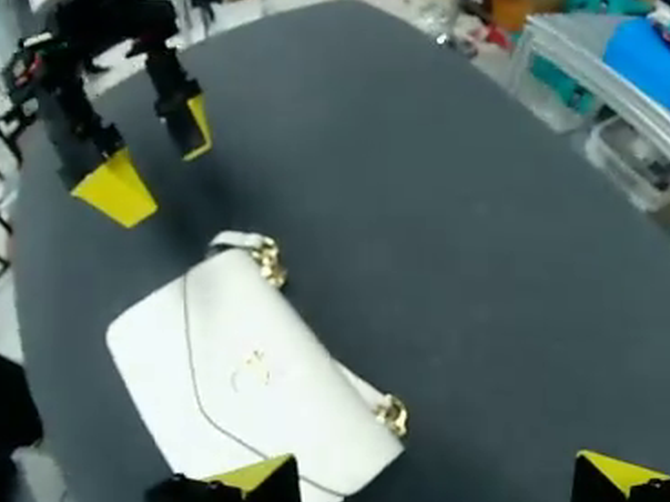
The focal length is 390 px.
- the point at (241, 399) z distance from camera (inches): 9
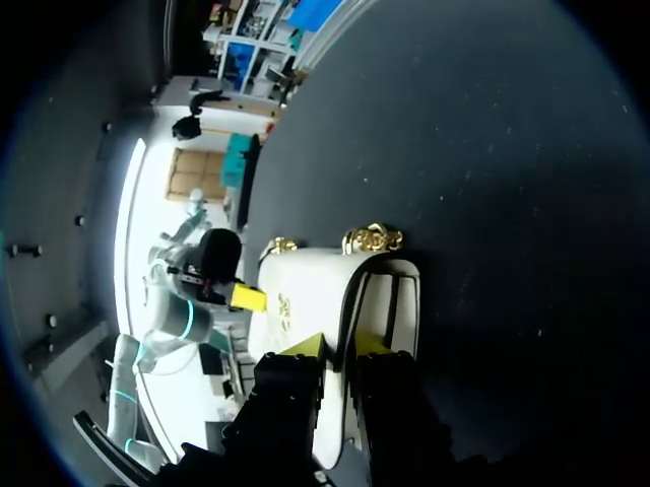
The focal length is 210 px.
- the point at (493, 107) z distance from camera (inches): 3
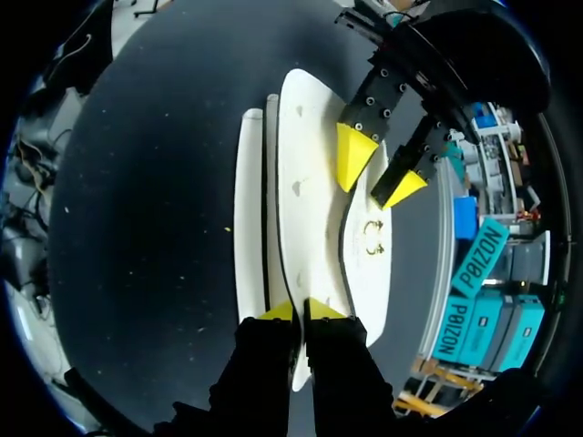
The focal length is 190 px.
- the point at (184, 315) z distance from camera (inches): 4
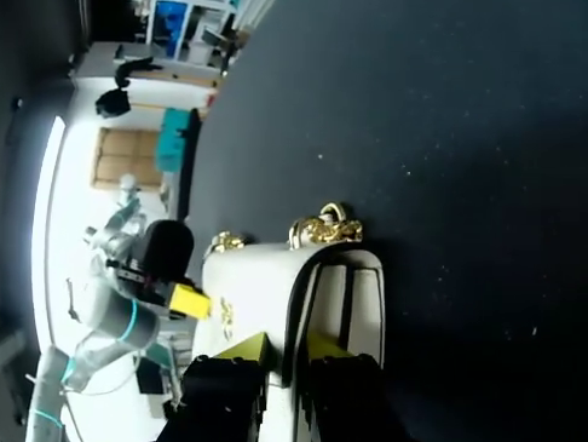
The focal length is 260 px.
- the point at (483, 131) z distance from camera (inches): 3
